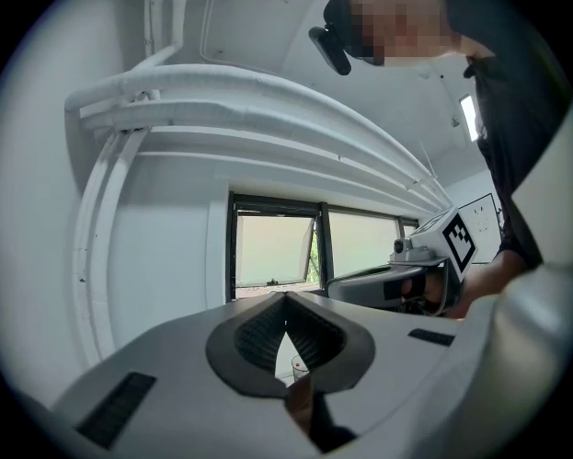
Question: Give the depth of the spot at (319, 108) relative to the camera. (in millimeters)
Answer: 581 millimeters

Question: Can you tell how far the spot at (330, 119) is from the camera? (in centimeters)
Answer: 65.1 centimeters

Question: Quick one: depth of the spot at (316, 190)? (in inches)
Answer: 44.7 inches

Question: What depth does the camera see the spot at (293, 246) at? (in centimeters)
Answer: 146.4 centimeters

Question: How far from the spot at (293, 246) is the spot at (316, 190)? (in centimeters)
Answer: 62.8 centimeters

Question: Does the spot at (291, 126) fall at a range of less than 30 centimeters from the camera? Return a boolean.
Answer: false

